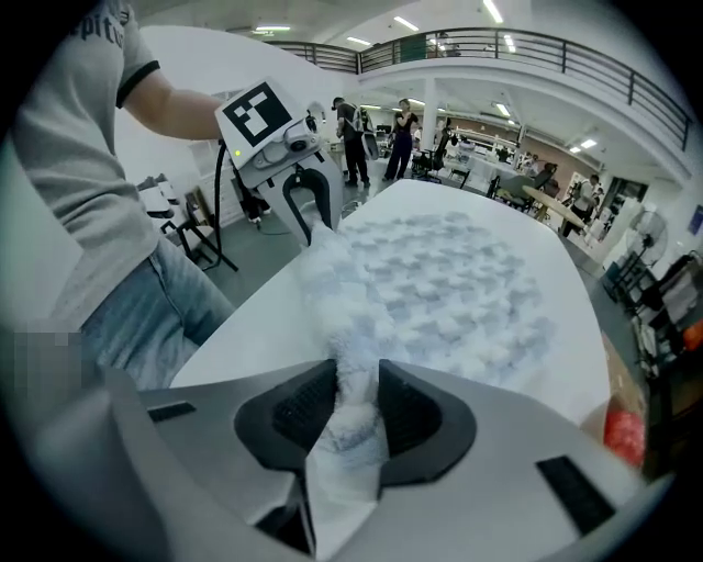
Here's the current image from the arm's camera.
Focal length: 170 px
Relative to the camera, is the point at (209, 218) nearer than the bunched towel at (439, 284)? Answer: No.
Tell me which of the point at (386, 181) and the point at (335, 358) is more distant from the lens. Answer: The point at (386, 181).
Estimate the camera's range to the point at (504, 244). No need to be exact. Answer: Roughly 11 in.
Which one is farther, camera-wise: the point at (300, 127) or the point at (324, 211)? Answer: The point at (324, 211).
